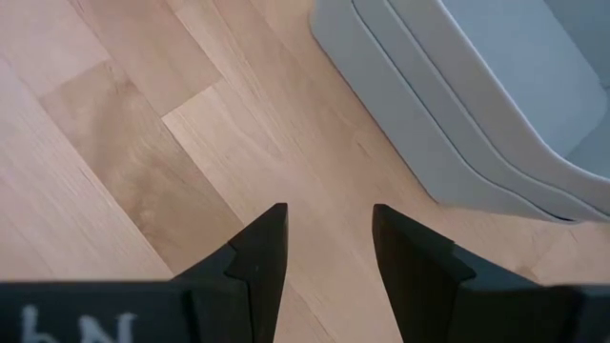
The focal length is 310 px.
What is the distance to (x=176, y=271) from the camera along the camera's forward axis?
6.68 inches

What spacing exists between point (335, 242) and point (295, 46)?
128mm

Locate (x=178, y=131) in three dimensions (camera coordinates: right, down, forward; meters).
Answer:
(-0.073, -0.024, 0.179)

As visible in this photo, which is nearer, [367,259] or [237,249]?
[237,249]

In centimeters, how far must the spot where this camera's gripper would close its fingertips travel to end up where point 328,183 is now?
8.7

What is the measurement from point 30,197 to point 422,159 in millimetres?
214

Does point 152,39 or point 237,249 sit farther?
point 152,39

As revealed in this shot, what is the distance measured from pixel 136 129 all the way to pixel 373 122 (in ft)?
0.472

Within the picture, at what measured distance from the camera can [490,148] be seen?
128 mm

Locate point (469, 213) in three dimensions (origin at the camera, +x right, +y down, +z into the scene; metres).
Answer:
(0.115, 0.028, 0.215)

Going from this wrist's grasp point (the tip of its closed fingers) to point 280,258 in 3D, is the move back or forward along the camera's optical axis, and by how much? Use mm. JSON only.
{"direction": "back", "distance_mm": 23}

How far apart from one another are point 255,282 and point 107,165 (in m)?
0.149

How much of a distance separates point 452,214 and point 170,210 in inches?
7.13

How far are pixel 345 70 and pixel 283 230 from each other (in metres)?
0.137

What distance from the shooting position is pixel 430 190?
0.199 metres

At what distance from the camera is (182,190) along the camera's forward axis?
0.176 m

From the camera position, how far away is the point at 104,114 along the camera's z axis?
6.74 inches

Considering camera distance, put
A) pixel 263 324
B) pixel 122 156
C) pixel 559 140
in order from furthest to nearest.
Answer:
1. pixel 559 140
2. pixel 122 156
3. pixel 263 324

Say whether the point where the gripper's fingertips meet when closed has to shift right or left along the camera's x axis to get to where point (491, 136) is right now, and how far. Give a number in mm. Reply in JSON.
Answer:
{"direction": "right", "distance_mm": 64}

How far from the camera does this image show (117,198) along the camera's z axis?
6.63 inches

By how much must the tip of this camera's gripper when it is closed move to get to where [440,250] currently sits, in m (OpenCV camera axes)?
(0.021, -0.001, -0.037)

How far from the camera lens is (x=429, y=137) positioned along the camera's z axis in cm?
16.1

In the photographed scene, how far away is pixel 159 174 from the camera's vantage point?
174 mm

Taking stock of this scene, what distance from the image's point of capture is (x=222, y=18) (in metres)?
0.192

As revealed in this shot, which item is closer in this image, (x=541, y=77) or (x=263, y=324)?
(x=263, y=324)

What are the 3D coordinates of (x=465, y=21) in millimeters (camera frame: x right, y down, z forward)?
(115, -108, 219)

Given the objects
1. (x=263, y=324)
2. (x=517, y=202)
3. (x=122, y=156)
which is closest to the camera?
(x=263, y=324)
